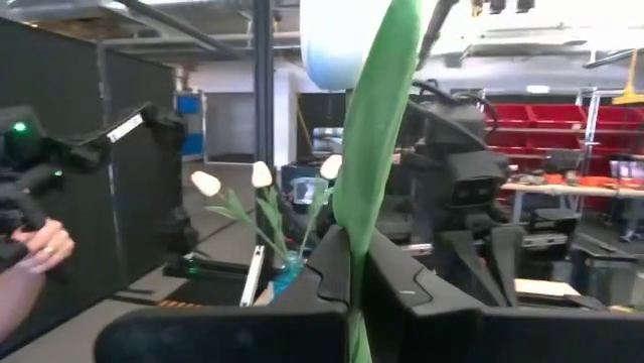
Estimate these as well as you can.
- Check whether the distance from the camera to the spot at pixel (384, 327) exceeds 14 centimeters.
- Nope.
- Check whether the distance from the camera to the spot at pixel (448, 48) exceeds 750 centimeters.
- Nope.
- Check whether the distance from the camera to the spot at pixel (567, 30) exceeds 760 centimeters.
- Nope.
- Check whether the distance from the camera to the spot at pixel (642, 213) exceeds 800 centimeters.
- Nope.
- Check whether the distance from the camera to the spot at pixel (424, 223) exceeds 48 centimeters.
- Nope.
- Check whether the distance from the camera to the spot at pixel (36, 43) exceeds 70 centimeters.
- Yep.
